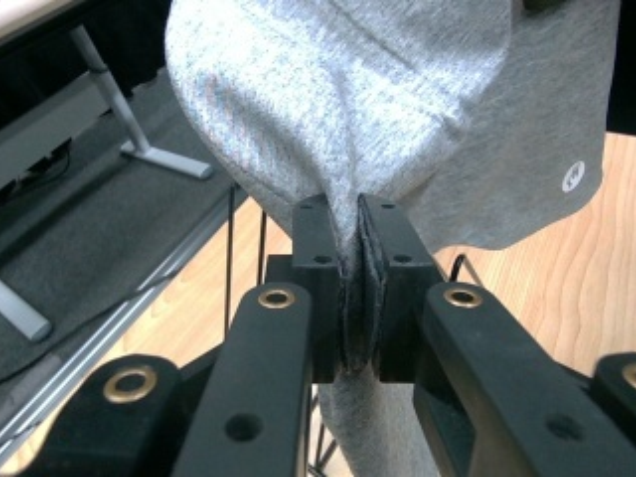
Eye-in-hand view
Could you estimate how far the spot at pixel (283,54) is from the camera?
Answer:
11.6 cm
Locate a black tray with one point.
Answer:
not found
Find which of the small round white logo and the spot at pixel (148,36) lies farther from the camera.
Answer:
the spot at pixel (148,36)
